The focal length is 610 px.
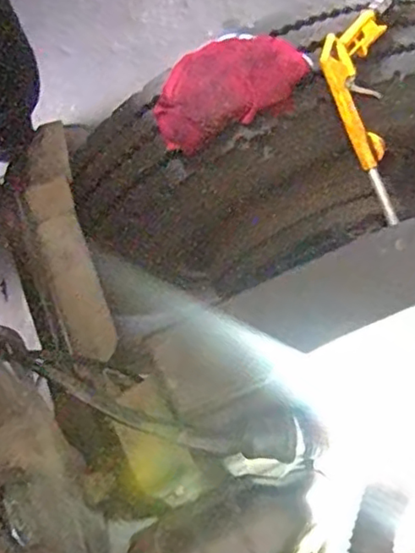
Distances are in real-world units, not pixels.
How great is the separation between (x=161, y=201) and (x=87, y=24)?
96.3 centimetres

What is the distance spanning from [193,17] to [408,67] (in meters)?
0.934

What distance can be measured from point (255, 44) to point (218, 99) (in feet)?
0.259

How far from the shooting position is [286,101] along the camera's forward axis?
664mm

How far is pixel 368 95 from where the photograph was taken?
26.74 inches

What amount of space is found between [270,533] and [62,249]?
288mm

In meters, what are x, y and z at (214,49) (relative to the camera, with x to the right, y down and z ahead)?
(0.008, -0.265, 0.691)

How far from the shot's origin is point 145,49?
1.478 meters

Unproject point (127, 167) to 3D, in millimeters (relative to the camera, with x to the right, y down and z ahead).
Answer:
(-100, -136, 748)

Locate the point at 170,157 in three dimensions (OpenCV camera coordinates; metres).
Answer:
(-0.044, -0.141, 0.709)

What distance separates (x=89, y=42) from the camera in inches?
58.00

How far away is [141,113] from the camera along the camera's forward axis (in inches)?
28.64

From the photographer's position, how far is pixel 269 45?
2.226 feet

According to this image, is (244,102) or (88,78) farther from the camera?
(88,78)

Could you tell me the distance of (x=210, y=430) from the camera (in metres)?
0.458

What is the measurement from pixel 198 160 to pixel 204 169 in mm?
13

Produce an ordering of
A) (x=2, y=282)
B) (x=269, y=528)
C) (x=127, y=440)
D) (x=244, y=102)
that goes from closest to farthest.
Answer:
(x=269, y=528) → (x=127, y=440) → (x=244, y=102) → (x=2, y=282)

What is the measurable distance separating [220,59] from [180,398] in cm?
40.5

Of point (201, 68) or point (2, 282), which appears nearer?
point (201, 68)

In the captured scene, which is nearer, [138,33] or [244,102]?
[244,102]

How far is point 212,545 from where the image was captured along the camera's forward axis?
43.6cm

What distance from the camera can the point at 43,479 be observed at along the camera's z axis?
1.471ft

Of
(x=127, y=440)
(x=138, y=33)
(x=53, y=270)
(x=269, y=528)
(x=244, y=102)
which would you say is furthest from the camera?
(x=138, y=33)
